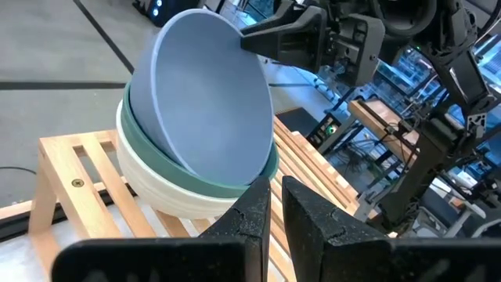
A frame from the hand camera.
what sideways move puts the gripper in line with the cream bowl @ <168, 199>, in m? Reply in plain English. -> Centering the tool tip on the cream bowl @ <168, 199> calls for a sideways translation of 0.076m left.
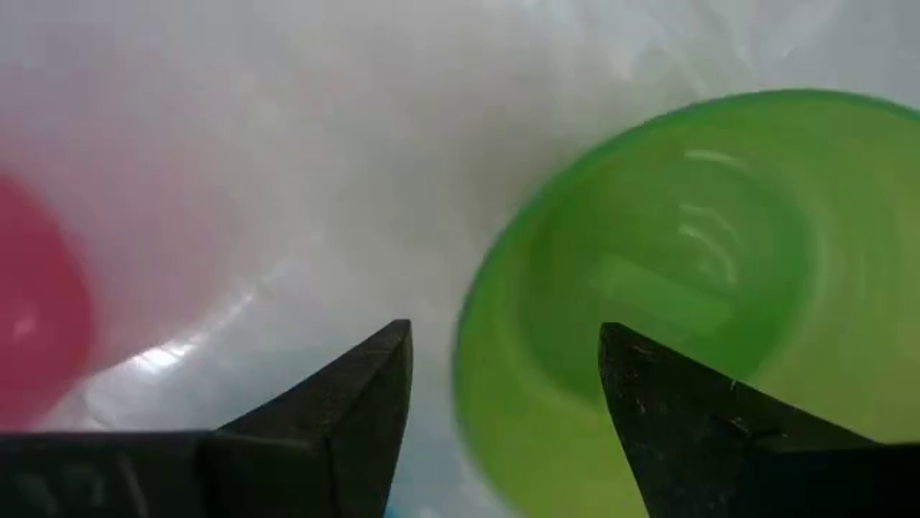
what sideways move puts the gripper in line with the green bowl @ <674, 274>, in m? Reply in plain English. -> Centering the tool tip on the green bowl @ <674, 274> calls for a sideways translation of 0.057m right.
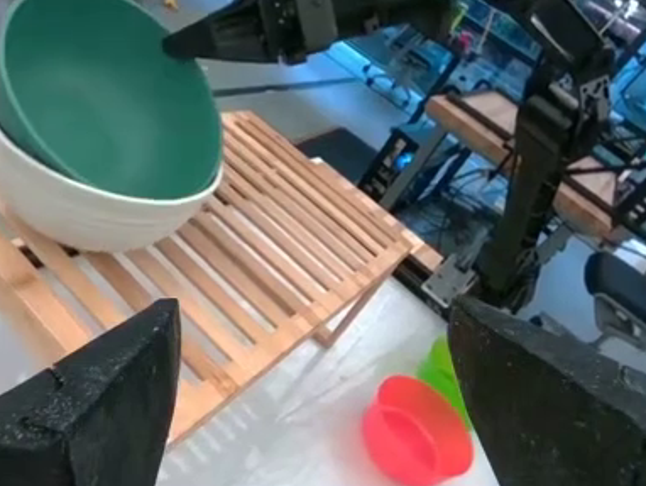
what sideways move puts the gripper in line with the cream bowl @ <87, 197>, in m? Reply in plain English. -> Centering the tool tip on the cream bowl @ <87, 197> calls for a sideways translation of 0.106m left.
